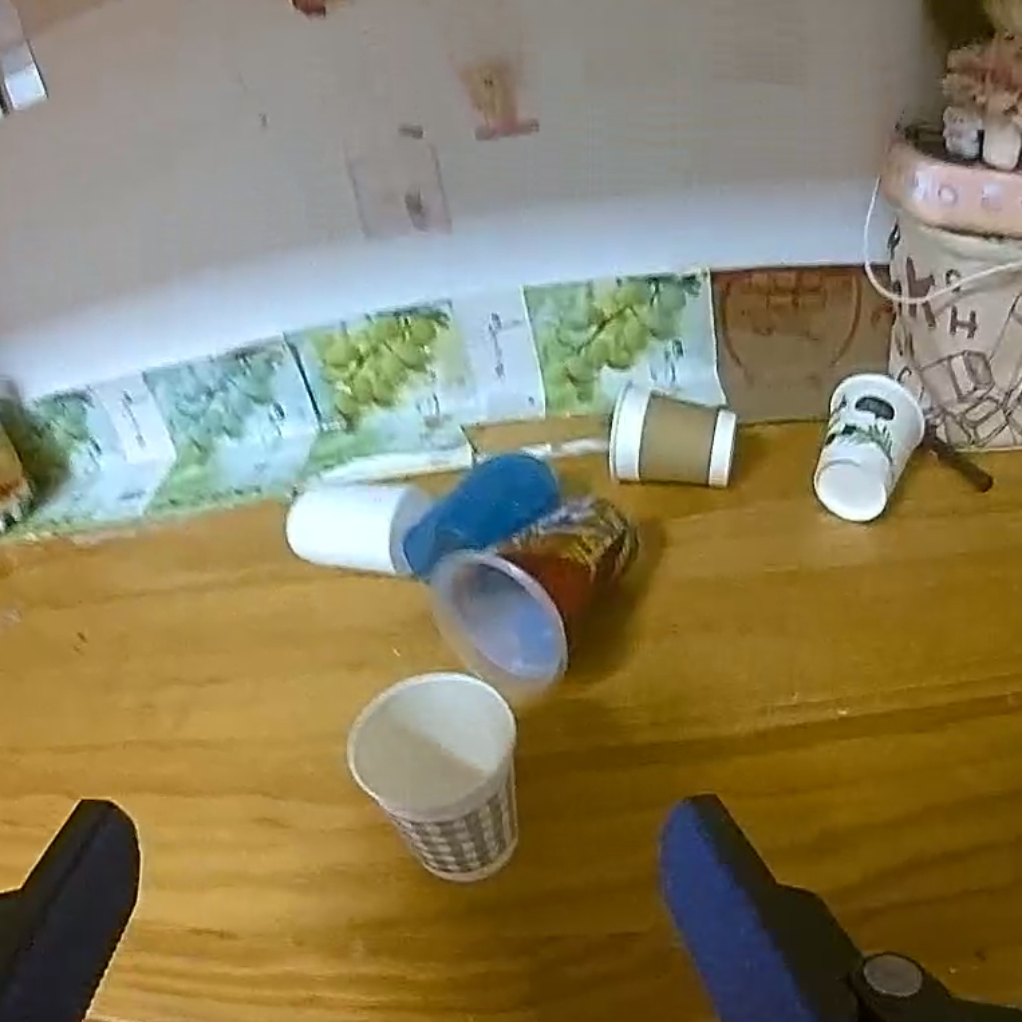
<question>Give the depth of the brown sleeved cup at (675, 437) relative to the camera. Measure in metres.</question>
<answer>0.527 metres</answer>
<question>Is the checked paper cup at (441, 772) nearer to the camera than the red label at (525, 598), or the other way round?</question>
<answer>the checked paper cup</answer>
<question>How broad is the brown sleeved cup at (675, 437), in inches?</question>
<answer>2.4 inches</answer>
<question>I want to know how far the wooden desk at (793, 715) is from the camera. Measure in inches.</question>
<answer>15.7 inches</answer>
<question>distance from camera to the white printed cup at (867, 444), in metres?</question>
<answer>0.462 metres</answer>
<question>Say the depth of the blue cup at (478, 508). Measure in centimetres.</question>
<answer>50.5 centimetres</answer>
